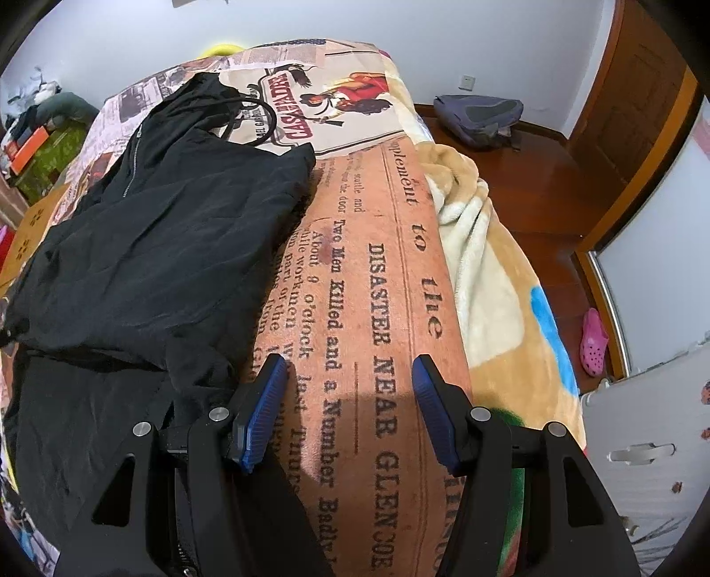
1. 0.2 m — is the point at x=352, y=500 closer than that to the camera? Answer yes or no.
yes
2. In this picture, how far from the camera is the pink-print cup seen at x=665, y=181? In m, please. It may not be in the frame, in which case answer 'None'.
None
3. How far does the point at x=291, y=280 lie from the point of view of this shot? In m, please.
around 0.154 m
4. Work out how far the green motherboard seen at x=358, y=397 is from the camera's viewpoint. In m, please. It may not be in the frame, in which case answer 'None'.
None
